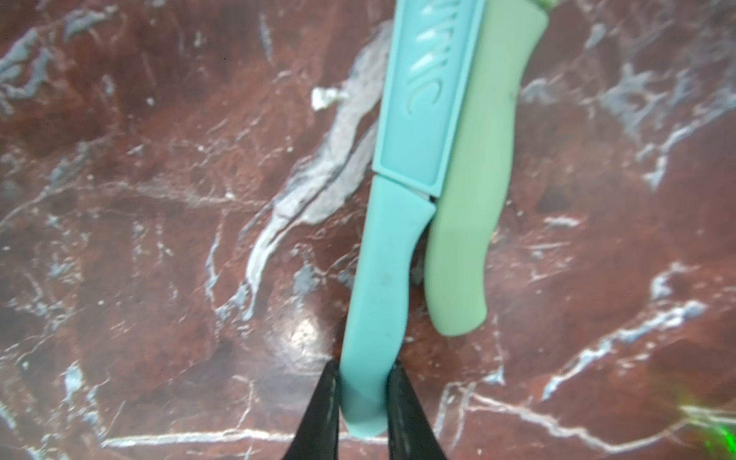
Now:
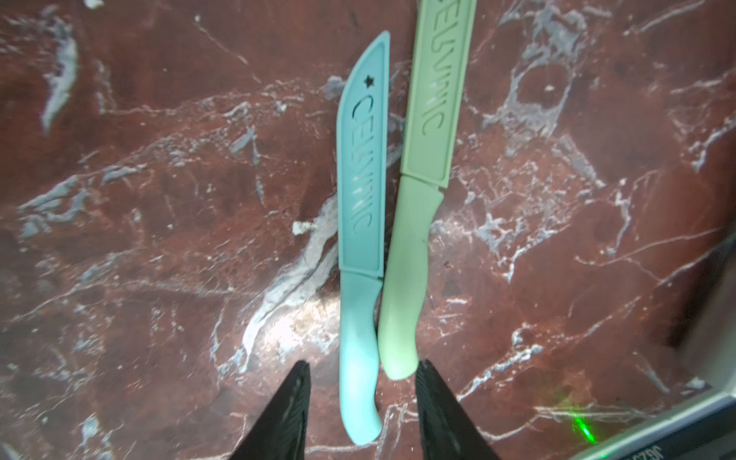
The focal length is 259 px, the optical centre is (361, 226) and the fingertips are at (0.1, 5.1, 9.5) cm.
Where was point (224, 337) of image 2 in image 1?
[223, 266]
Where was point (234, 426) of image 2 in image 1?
[238, 394]
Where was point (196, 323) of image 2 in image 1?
[187, 246]
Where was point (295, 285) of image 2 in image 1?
[315, 191]
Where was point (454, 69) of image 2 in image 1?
out of view
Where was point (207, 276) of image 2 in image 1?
[199, 176]
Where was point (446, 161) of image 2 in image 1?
out of view
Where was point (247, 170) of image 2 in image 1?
[247, 6]
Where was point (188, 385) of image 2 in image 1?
[181, 332]
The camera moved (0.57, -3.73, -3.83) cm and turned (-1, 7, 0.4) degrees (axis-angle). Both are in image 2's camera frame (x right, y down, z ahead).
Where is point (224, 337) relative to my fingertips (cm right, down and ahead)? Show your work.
Same point in image 1: (223, 266)
Lens distortion: small, but non-square pixels can throw off triangulation
Estimated depth: about 12.4 cm
Right of the camera: about -6.6 cm
Down from the camera: about 5.0 cm
Offset = (right, down, depth) - fingertips = (-6.6, 5.0, 12.4) - (0.1, 5.1, 9.5) = (-6.7, -0.1, 2.9) cm
Between the fingers? no
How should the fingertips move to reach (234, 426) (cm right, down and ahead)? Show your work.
Same point in image 1: (238, 394)
Lens distortion: small
With the camera's turn undone = (238, 394) rotated by (1, -7, -0.4) degrees = (200, 400)
Disparity in x = 200 - 234 = -34 px
Pixels from centre = 200 - 361 = -161 px
Depth = (focal length * move right - pixels from centre * move ahead) / disparity = (259 * 0.57 - (-161) * (-3.83)) / (-34) = (147.63 - 616.63) / (-34) = -469 / (-34) = 13.8 cm
Right of the camera: about -6.8 cm
Down from the camera: about 10.0 cm
Offset = (right, down, depth) - fingertips = (-6.8, 10.0, 13.8) - (0.1, 5.1, 9.5) = (-6.9, 4.9, 4.3) cm
Between the fingers? no
